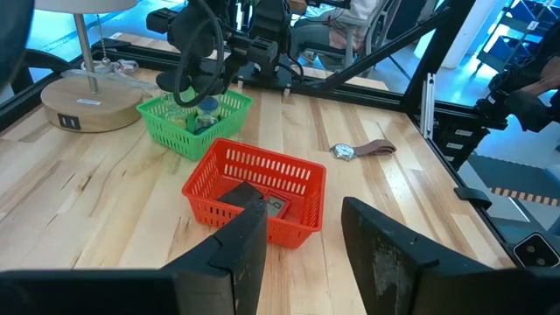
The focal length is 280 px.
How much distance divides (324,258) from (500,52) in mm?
4564

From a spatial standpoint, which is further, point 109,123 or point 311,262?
point 109,123

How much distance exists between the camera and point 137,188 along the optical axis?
0.360 metres

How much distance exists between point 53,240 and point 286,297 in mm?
246

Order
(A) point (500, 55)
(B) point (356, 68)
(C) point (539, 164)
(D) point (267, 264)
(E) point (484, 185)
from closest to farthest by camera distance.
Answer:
(D) point (267, 264)
(B) point (356, 68)
(E) point (484, 185)
(C) point (539, 164)
(A) point (500, 55)

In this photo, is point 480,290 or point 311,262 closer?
point 480,290

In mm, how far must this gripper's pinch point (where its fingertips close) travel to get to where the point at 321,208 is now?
214

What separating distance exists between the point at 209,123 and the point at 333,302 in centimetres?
30.1

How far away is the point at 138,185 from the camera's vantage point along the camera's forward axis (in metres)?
0.364

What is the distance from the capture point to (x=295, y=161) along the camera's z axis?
37.7cm

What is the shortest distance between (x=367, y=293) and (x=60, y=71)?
635 millimetres

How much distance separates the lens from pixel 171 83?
384 mm

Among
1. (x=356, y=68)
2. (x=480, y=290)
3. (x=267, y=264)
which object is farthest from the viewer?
(x=356, y=68)

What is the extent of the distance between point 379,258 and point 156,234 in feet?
0.974

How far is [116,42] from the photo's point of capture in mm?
653

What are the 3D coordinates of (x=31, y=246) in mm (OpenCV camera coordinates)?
(-248, 85, 278)

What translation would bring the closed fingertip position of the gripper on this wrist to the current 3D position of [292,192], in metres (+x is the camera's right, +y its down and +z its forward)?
(0.005, 0.027, 0.291)

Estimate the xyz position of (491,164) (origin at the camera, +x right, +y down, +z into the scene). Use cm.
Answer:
(172.3, 3.9, 230.4)

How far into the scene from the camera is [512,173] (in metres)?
2.256

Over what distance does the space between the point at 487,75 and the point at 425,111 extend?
437.1cm

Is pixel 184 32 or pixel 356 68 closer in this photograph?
pixel 184 32

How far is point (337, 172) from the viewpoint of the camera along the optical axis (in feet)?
1.529

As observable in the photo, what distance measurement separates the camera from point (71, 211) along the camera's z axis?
12.46 inches

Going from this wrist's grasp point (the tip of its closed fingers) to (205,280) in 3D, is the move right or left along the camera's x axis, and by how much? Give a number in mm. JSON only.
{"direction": "left", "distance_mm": 22}

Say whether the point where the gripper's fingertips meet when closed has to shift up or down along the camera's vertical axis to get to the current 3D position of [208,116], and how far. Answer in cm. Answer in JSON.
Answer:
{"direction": "up", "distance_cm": 8.5}

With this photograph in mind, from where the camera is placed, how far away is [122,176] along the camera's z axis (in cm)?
37.2

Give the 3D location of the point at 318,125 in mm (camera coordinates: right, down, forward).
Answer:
(74, -70, 576)
